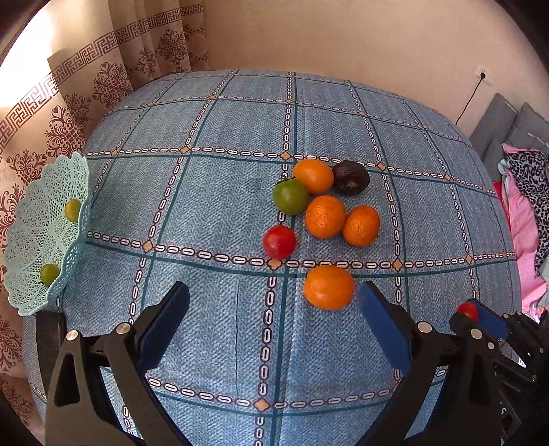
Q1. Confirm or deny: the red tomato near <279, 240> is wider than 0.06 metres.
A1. no

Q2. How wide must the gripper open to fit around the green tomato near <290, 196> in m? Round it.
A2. 0.03 metres

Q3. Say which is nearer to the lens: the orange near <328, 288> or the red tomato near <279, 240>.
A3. the orange

